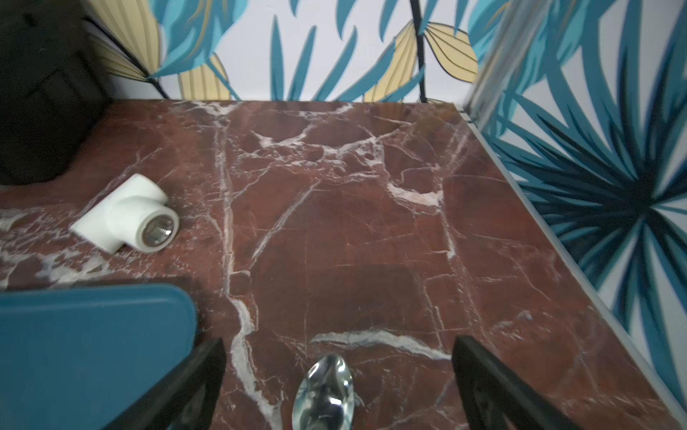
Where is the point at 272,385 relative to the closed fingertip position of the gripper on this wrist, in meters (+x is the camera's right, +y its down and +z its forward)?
(-0.046, 0.060, 0.070)

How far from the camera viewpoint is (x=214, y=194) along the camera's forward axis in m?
0.26

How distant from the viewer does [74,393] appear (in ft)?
0.49

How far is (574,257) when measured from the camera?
29.9 cm

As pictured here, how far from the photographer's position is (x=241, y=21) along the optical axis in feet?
1.09

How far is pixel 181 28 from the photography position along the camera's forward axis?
1.081ft

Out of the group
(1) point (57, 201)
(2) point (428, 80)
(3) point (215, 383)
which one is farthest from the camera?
(2) point (428, 80)

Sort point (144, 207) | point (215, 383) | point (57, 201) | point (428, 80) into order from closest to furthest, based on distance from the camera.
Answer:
point (215, 383), point (144, 207), point (57, 201), point (428, 80)

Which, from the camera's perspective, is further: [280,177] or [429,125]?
[429,125]

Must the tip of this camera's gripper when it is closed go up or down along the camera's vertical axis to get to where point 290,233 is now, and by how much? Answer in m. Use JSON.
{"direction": "up", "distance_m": 0.032}

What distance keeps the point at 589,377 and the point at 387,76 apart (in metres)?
0.41

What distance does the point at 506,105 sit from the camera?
396 mm

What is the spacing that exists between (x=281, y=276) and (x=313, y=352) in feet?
0.21

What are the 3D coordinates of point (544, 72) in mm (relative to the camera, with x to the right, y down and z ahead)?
(283, -178, 329)

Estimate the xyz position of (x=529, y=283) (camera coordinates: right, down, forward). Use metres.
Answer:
(0.177, 0.061, 0.223)

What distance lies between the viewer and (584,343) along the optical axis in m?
0.20

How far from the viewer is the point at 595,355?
190mm

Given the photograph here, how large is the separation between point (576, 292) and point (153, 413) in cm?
31.0

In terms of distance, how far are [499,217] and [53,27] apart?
507 mm

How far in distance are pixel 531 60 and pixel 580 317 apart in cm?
32.8

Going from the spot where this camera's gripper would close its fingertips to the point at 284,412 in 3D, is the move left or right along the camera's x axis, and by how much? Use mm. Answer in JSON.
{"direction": "left", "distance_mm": 35}

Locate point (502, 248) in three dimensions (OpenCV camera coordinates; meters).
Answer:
(0.166, 0.035, 0.243)

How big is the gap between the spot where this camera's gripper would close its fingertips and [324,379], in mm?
74

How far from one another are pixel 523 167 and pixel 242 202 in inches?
15.91

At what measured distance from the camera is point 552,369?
18.2cm

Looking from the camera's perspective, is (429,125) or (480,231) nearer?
(480,231)

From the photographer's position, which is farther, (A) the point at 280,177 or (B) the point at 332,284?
(A) the point at 280,177
